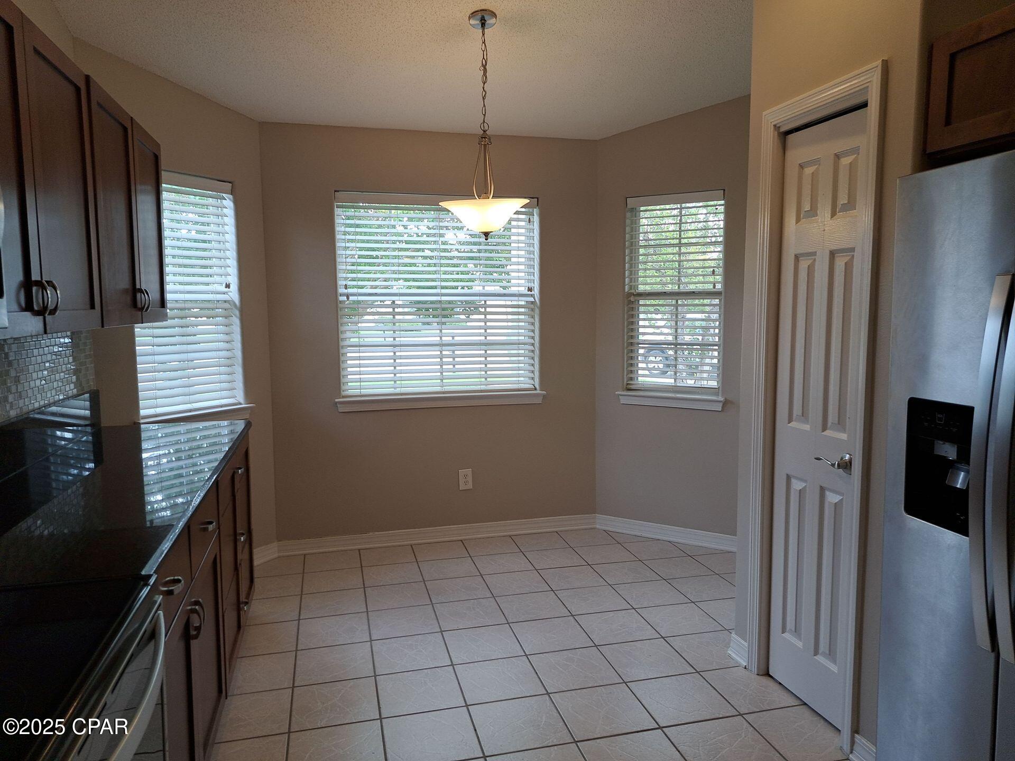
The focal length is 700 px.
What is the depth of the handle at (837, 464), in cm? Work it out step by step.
Edge pixels: (814, 457), (852, 464)
Physical size ≈ 12.5 cm
Size in the image = √((852 − 814)² + (464 − 457)²) = 39 px
Distance from the camera = focal length × physical size / size in the image = 700 × 12.5 / 39 = 224.4 cm
